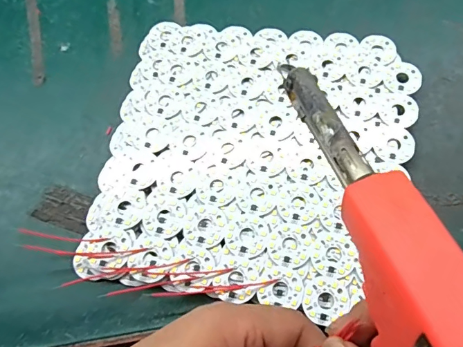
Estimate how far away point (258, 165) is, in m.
0.325
